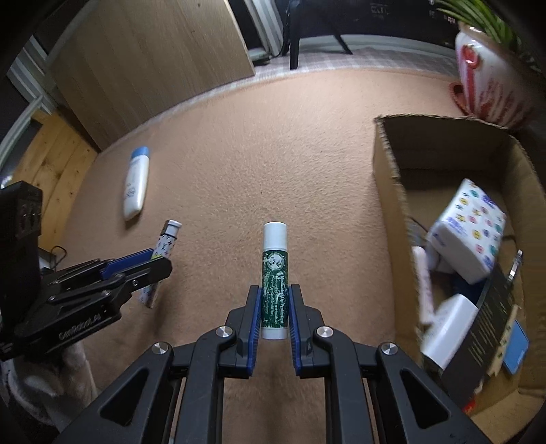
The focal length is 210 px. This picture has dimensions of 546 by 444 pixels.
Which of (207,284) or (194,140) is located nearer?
(207,284)

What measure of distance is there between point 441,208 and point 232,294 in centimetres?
20.7

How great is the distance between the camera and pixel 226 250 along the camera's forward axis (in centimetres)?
19.8

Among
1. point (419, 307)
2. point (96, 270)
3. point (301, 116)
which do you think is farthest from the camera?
point (301, 116)

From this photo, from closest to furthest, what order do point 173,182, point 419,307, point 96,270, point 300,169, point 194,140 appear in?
point 419,307
point 96,270
point 300,169
point 173,182
point 194,140

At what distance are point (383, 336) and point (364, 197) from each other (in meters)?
0.121

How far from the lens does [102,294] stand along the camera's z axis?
0.307 ft

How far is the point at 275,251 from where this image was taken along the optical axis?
0.121 metres

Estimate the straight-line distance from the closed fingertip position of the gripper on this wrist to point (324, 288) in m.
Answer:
0.050

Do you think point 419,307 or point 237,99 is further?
point 237,99

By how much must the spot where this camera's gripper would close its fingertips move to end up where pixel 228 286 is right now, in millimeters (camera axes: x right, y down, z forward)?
(-43, 9, 55)

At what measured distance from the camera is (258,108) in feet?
0.904

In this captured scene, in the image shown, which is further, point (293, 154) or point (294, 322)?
point (293, 154)

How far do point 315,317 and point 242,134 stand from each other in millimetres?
250

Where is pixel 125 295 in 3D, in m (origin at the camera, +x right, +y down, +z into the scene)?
(-0.098, 0.039, 0.110)

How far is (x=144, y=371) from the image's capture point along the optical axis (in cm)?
5.1

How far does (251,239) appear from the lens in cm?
19.5

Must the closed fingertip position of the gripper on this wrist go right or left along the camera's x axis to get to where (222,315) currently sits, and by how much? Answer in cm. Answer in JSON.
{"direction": "left", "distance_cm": 4.7}

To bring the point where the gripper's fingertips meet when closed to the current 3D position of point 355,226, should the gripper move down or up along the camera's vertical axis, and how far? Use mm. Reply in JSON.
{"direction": "up", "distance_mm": 45}

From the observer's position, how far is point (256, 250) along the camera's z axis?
18.9 centimetres

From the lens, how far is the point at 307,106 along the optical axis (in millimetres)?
248

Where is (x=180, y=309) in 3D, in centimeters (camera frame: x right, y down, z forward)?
(-9.5, 7.4, 18.8)

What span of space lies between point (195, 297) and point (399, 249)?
0.180m

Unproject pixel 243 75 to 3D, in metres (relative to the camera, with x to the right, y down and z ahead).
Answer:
(-0.064, -0.333, 0.339)

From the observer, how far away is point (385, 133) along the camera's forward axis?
140 millimetres

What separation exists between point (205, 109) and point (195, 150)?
11.6 cm

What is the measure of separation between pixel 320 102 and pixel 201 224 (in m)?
0.227
